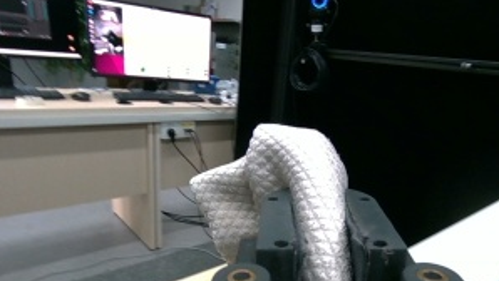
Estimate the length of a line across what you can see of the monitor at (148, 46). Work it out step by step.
True span ≈ 59.5 cm
Endpoints: (88, 37), (210, 57)
Span in the image = √((210 − 88)² + (57 − 37)²) = 124 px
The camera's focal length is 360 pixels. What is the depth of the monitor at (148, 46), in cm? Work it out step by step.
Depth = focal length × true span ÷ span in the image = 360 × 59.5 ÷ 124 = 172.7 cm
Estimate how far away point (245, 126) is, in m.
1.64
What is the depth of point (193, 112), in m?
1.74
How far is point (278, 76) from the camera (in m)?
1.56
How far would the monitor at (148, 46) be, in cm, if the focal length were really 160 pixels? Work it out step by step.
Depth = focal length × true span ÷ span in the image = 160 × 59.5 ÷ 124 = 76.8 cm
